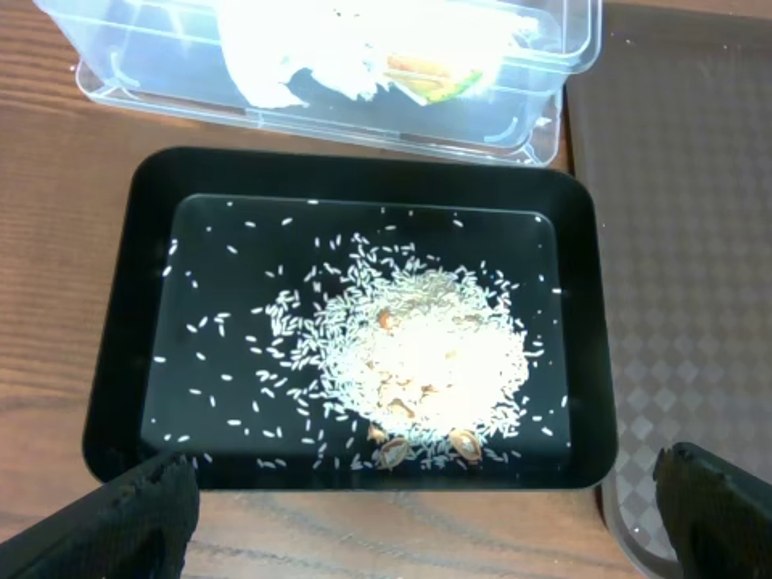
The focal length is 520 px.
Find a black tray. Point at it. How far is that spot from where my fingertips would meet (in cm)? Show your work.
Where the fingertips would meet: pixel (416, 475), depth ≈ 9.5 cm
Black tray: pixel (205, 192), depth ≈ 33.0 cm
Forward = object depth - fingertip depth = 33.0 - 9.5 = 23.5 cm
Right of the fingertips ≈ -13.7 cm
Down from the fingertips ≈ -9.6 cm
Straight-line distance = √(forward² + right² + down²) = √(23.5² + (-13.7)² + (-9.6)²) = 28.8 cm
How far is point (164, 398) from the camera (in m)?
0.294
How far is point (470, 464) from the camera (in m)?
0.301
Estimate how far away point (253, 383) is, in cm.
30.1
